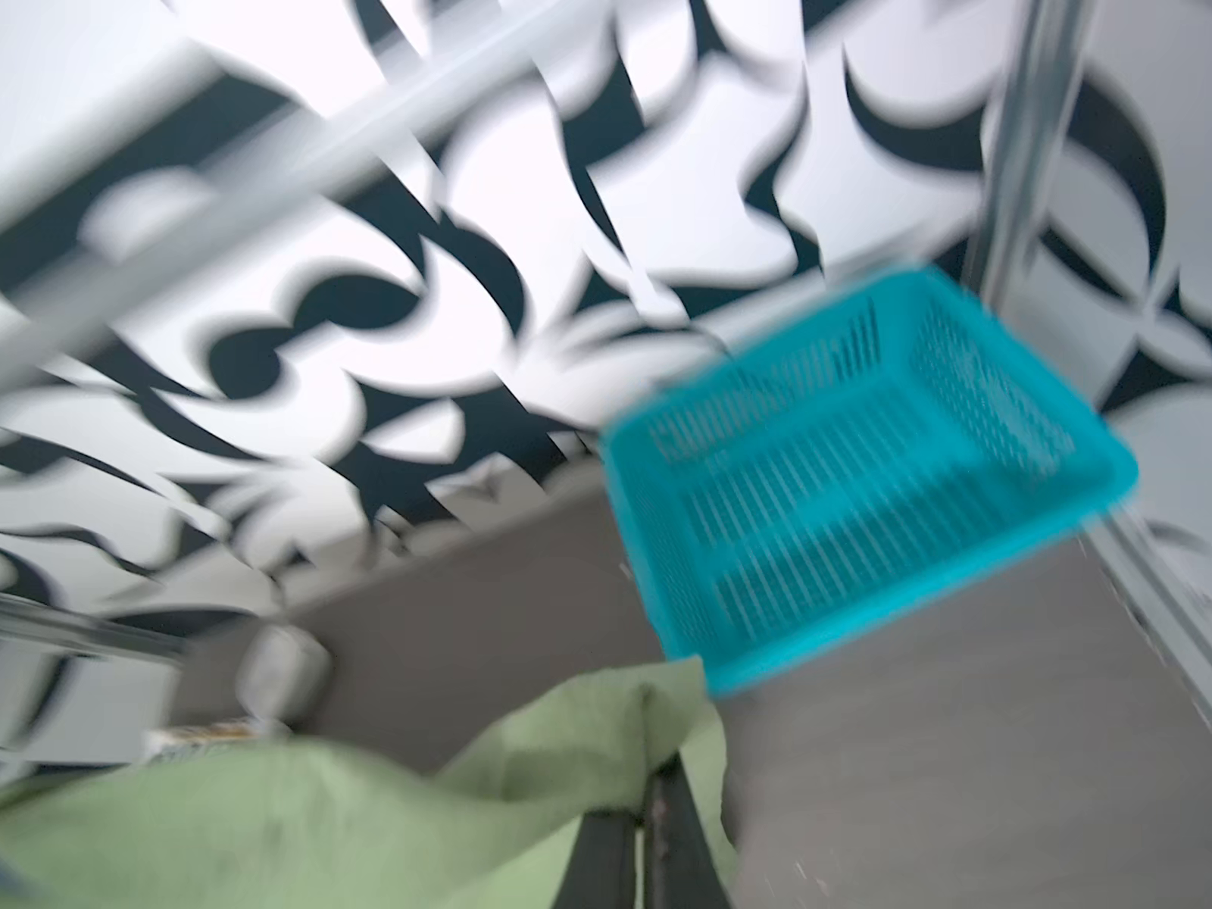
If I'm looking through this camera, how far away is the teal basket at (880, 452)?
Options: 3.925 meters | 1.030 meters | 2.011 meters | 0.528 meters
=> 0.528 meters
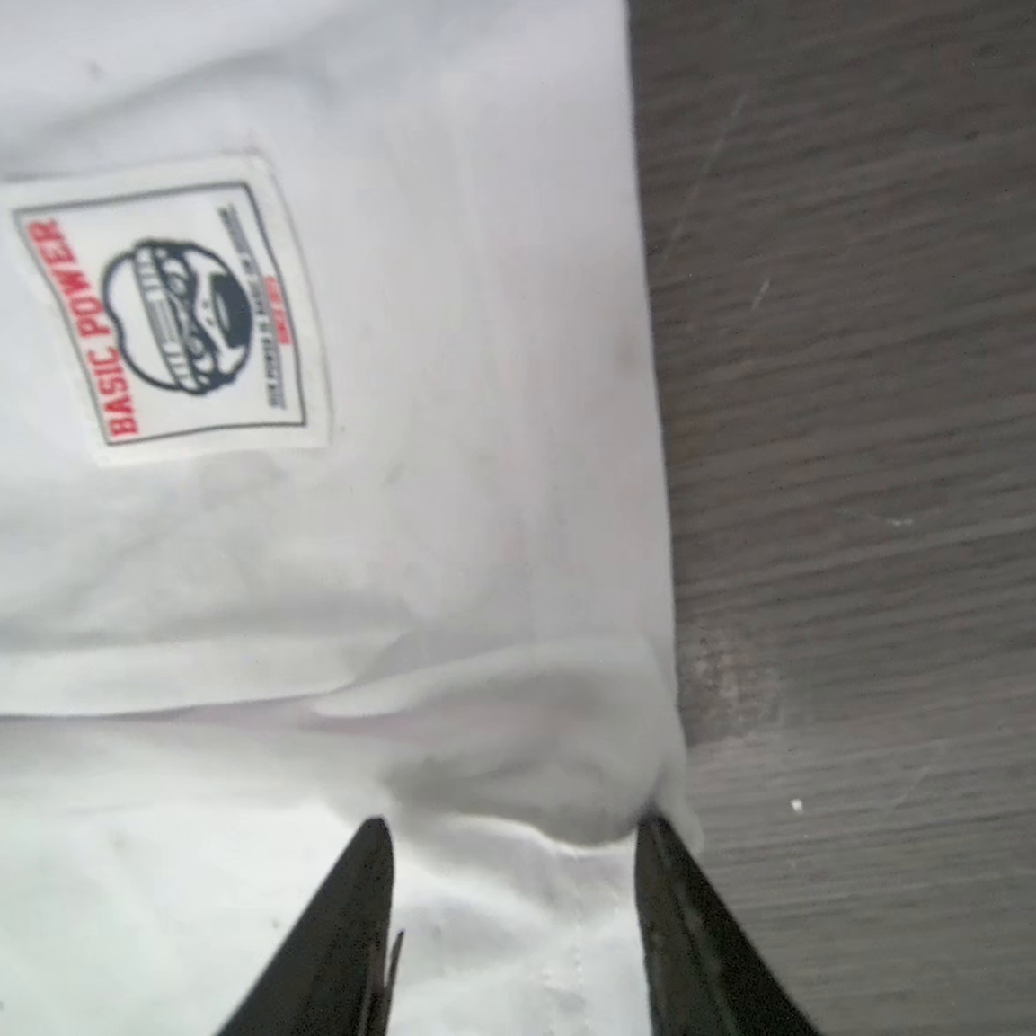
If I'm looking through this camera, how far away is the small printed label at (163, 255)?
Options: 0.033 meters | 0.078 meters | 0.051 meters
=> 0.078 meters
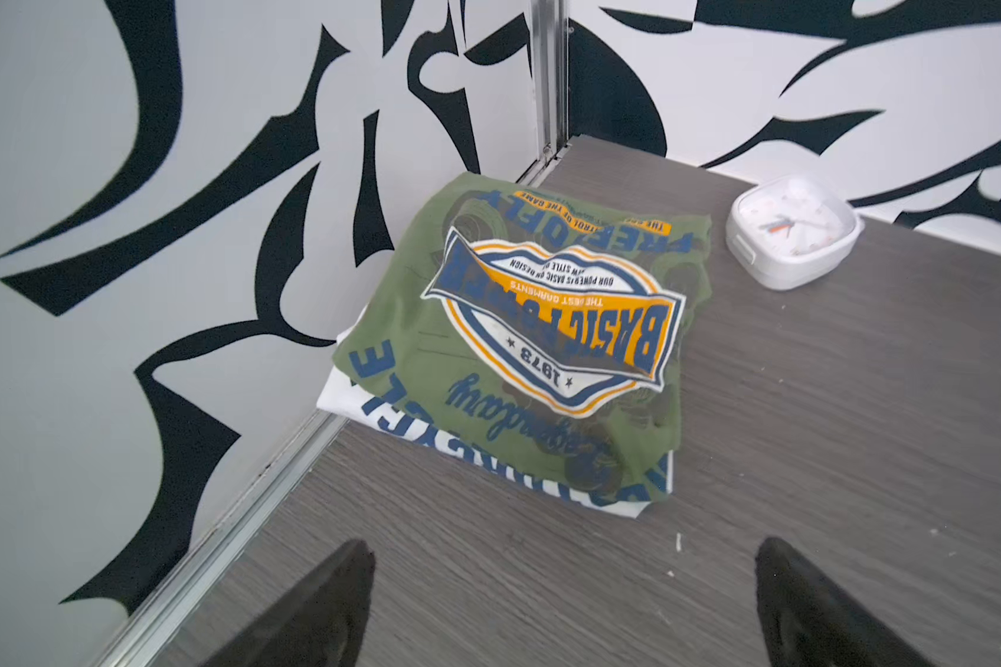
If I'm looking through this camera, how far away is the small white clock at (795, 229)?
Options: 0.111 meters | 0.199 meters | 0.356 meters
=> 0.356 meters
